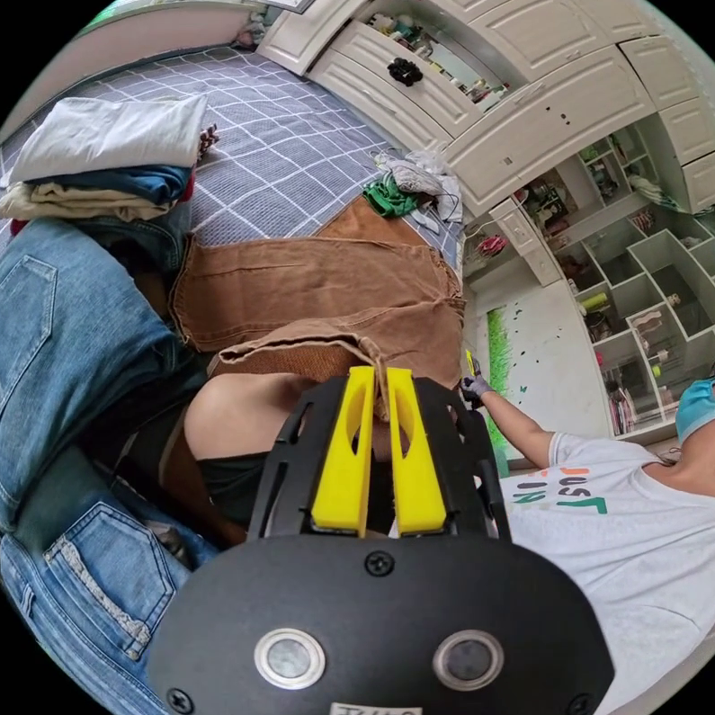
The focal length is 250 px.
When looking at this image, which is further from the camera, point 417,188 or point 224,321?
point 417,188

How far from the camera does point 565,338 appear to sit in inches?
73.65

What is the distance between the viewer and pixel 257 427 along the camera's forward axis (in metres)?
0.357

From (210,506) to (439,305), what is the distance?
1180 mm

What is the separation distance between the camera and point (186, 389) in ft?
1.484

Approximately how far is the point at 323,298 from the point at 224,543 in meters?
0.708

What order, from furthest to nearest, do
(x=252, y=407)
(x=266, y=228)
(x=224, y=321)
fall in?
(x=266, y=228), (x=224, y=321), (x=252, y=407)

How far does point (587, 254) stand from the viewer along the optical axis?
2157 mm

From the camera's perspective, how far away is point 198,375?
0.479m

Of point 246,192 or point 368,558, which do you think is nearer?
point 368,558

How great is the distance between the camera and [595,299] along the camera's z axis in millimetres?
1835

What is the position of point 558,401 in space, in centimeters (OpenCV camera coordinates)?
(165.9, 35.4, 166.3)

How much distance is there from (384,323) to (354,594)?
0.871 metres

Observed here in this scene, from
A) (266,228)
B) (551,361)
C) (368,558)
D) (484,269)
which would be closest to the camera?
(368,558)

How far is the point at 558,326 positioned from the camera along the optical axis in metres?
1.997

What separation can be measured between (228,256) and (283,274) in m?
0.175

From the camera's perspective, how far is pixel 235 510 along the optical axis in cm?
33.5

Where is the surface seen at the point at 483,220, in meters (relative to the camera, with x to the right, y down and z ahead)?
(1.199, -1.363, 2.085)

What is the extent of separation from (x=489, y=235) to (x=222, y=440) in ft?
8.959

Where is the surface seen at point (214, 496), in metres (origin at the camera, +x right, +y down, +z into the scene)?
(-0.248, 0.229, 0.353)

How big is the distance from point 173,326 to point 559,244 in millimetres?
3641

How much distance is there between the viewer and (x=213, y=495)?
0.352 metres

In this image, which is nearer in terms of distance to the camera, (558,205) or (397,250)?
(397,250)
